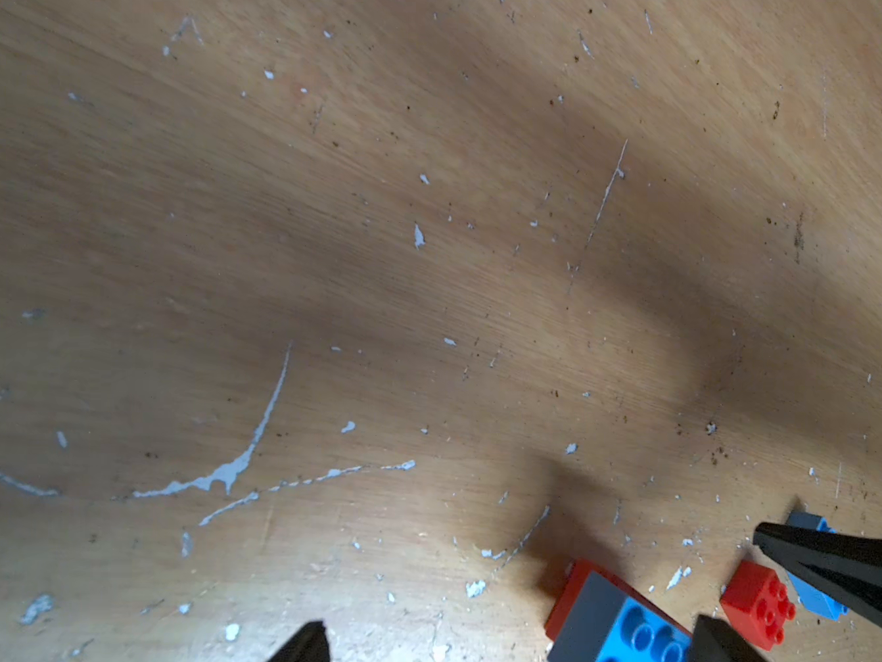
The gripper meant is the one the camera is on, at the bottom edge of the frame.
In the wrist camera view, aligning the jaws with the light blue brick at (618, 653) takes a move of 4.1 cm to the right and 5.9 cm down.
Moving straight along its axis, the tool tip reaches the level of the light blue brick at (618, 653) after 3.7 cm.
